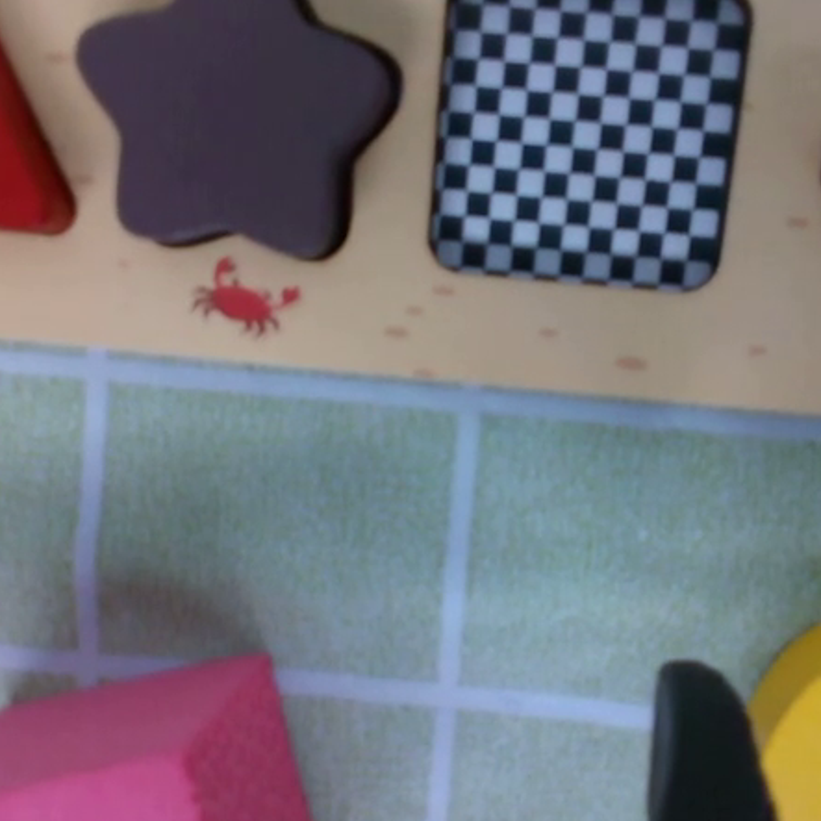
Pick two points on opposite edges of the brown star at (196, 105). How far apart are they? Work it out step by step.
Actual span ≈ 3.4 cm
Opposite edges: (96, 95), (381, 126)
Apparent span = √((381 - 96)² + (126 - 95)²) = 287 px
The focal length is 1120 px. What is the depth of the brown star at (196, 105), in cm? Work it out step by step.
Distance from the camera = focal length × actual span / apparent span = 1120 × 3.4 / 287 = 13.3 cm
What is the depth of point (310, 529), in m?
0.15
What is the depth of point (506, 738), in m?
0.16
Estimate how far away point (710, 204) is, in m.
0.14
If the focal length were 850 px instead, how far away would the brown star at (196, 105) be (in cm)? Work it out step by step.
Distance from the camera = focal length × actual span / apparent span = 850 × 3.4 / 287 = 10.1 cm
